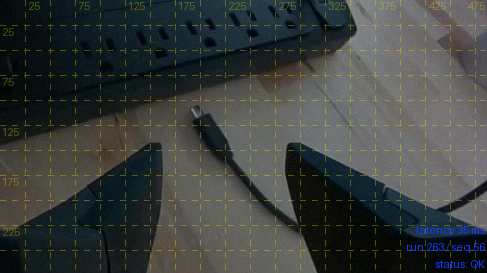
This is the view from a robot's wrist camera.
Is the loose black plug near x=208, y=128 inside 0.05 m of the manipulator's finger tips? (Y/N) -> N
